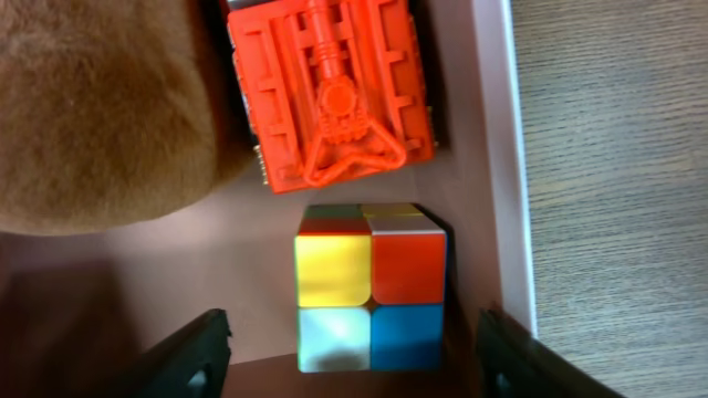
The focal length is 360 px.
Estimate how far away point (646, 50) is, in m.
0.16
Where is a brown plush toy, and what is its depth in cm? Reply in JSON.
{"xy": [124, 139], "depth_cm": 8.8}
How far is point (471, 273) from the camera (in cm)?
10.0
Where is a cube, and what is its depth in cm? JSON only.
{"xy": [370, 247], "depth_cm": 11.3}
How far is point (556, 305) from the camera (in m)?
0.18
